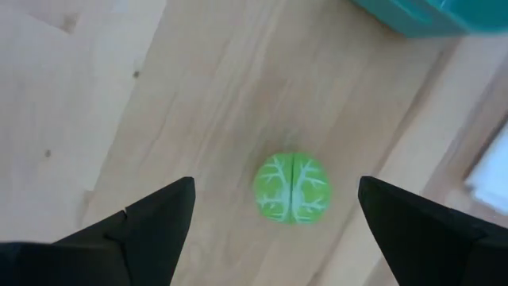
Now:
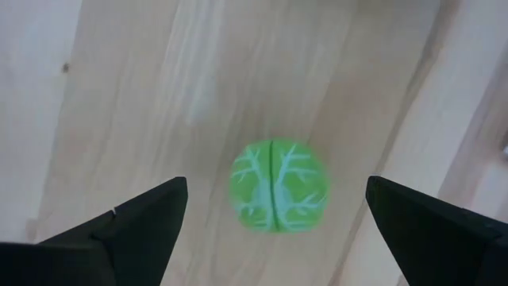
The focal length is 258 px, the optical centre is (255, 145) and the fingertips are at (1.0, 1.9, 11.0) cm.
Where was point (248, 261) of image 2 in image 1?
[257, 244]
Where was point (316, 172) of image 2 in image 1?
[324, 182]
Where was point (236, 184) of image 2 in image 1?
[263, 184]
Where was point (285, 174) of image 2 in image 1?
[302, 181]
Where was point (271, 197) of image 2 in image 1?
[289, 197]
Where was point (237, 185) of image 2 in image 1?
[265, 185]
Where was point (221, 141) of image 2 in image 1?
[250, 148]
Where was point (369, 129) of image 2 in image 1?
[366, 149]
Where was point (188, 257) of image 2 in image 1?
[209, 235]
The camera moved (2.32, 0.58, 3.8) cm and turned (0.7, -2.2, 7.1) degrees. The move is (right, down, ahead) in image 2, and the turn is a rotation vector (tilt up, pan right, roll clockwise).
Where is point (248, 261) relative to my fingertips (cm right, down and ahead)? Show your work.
In image 1: (257, 244)
Lens distortion: small
Without the rotation = (257, 244) rotated by (-0.7, 2.2, -7.1) degrees = (279, 246)
Disparity in x = 279 - 248 = 31 px
Pixels from centre = 279 - 255 = 24 px
Depth = (focal length × move right - pixels from centre × move ahead) / disparity = (258 × 2.32 - 24 × 3.8) / 31 = (598.56 - 91.2) / 31 = 507.36 / 31 = 16.4 cm
Right of the camera = (x - centre x) × depth / focal length = (248 - 255) × 16.4 / 258 = -0.4 cm
Down from the camera = (y - centre y) × depth / focal length = (261 - 145) × 16.4 / 258 = 7.4 cm
Offset = (right, down, depth) - fingertips = (-0.4, 7.4, 16.4) - (1.0, 1.9, 11.0) = (-1.4, 5.5, 5.4) cm
Between the fingers? no
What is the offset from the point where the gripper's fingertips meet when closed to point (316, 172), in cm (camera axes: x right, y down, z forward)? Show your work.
In image 1: (324, 182)
Lens distortion: small
Without the rotation = (324, 182) rotated by (-0.7, 2.2, -7.1) degrees = (339, 176)
Disparity in x = 339 - 316 = 23 px
Pixels from centre = 339 - 255 = 84 px
Depth = (focal length × move right - pixels from centre × move ahead) / disparity = (258 × 2.32 - 84 × 3.8) / 23 = (598.56 - 319.2) / 23 = 279.36 / 23 = 12.1 cm
Right of the camera = (x - centre x) × depth / focal length = (316 - 255) × 12.1 / 258 = 2.9 cm
Down from the camera = (y - centre y) × depth / focal length = (172 - 145) × 12.1 / 258 = 1.3 cm
Offset = (right, down, depth) - fingertips = (2.9, 1.3, 12.1) - (1.0, 1.9, 11.0) = (1.9, -0.6, 1.1) cm
Between the fingers? maybe
